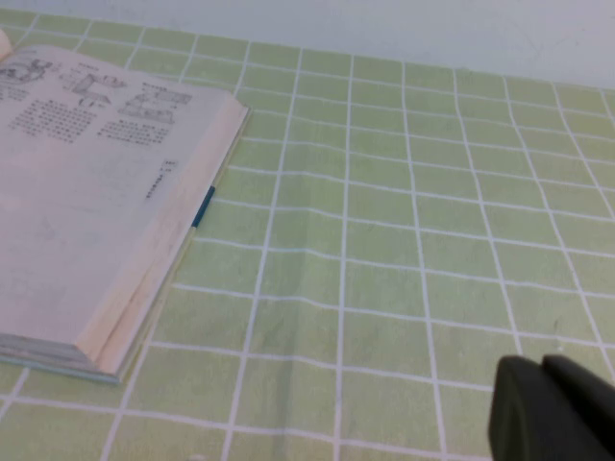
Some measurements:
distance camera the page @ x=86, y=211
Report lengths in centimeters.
Roughly 33.1 cm from the viewpoint.

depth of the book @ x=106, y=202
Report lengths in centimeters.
About 34.0 cm.

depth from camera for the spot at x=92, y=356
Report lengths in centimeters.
That's 26.7 cm.

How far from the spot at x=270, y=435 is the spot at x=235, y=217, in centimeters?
About 15.1 cm apart.

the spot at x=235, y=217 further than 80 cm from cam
No

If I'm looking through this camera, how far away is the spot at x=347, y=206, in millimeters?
I'd estimate 390 mm.

